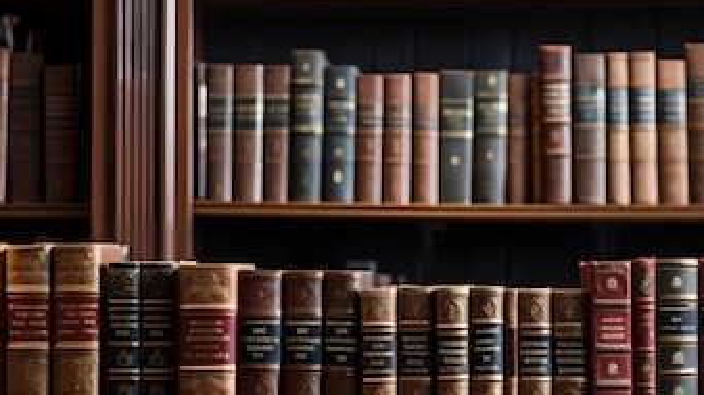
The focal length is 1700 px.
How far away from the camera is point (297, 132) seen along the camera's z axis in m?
3.39

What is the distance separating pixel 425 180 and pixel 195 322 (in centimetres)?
108

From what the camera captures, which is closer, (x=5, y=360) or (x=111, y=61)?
(x=5, y=360)

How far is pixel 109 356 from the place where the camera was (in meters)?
2.39

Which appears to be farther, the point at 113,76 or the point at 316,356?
the point at 113,76

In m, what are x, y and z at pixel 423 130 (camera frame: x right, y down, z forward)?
(0.14, -0.13, 3.37)

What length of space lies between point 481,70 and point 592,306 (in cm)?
141

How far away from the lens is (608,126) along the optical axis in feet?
11.0

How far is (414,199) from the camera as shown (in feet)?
11.1

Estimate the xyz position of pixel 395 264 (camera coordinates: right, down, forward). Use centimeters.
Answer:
(10, 15, 370)

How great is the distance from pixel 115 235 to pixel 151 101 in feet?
0.89

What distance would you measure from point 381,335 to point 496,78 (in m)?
1.13

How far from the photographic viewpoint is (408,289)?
238 centimetres

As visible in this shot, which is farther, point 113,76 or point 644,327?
point 113,76

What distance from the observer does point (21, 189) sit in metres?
3.44

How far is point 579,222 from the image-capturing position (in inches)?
140

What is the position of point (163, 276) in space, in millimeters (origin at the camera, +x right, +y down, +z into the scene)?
(-263, 111, 2393)

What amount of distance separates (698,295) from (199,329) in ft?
2.30

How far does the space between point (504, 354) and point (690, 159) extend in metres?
1.13

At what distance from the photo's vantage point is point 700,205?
3321mm

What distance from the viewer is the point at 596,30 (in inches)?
145
